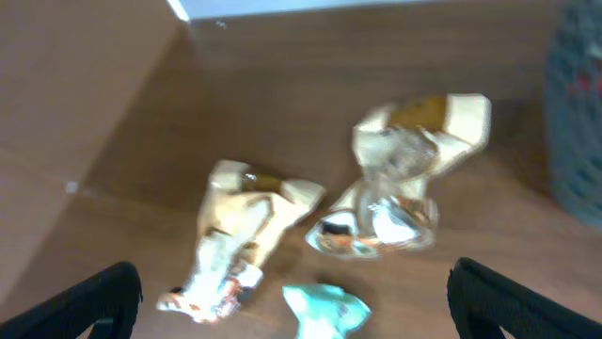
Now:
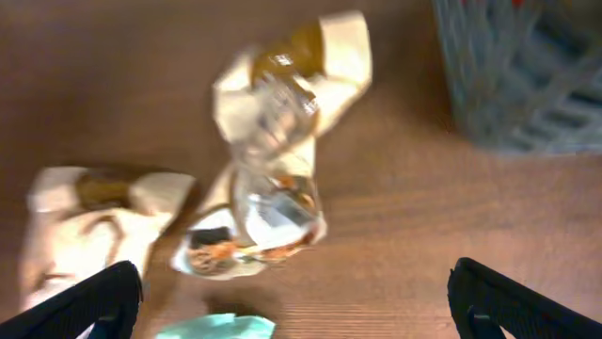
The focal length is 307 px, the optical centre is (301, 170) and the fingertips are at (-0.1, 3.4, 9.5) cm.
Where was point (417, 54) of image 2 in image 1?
[525, 133]
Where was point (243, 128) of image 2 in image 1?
[375, 158]
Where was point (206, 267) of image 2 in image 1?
[330, 249]
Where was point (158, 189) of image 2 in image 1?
[302, 188]
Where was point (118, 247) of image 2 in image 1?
[267, 220]
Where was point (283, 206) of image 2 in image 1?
[401, 215]
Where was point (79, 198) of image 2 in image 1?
[244, 183]
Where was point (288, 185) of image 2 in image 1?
[404, 204]
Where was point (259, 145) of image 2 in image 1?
[386, 172]
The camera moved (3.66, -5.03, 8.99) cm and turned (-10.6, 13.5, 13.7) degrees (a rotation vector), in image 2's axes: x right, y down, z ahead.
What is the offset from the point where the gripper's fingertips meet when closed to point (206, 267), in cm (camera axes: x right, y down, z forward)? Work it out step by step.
Match in image 1: (330, 249)
Lens distortion: small
Without the rotation = (330, 249) rotated by (10.6, -13.5, -13.7) degrees = (269, 191)
Shift in y = 191 - 267 = -76 px
Pixels from centre = 191 - 170 = 21 px
Depth = (focal length * move down - pixels from centre * move ahead) / shift = (307 * (-5.03) - 21 * 8.99) / (-76) = (-1544.21 - 188.79) / (-76) = -1733 / (-76) = 22.8 cm
Right of the camera = (x - centre x) * depth / focal length = (206 - 301) * 22.8 / 307 = -7.1 cm
Down from the camera = (y - centre y) * depth / focal length = (267 - 170) * 22.8 / 307 = 7.2 cm
Offset = (right, down, depth) - fingertips = (-7.1, 7.2, 22.8) - (-0.1, 3.4, 9.5) = (-7.0, 3.8, 13.3) cm
Between the fingers? no
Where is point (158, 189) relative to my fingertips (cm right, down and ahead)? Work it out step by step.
Match in image 1: (302, 188)
Lens distortion: small
Without the rotation = (302, 188) rotated by (10.6, -13.5, -13.7) degrees = (226, 139)
Shift in x = 226 - 158 = 68 px
Pixels from centre = 226 - 301 = -75 px
Depth = (focal length * move right - pixels from centre * move ahead) / shift = (307 * 3.66 - (-75) * 8.99) / 68 = (1123.62 - (-674.25)) / 68 = 1797.87 / 68 = 26.4 cm
Right of the camera ~ -12.4 cm
Down from the camera ~ 1.7 cm
Offset = (right, down, depth) - fingertips = (-12.4, 1.7, 26.4) - (-0.1, 3.4, 9.5) = (-12.3, -1.7, 16.9) cm
Between the fingers? no
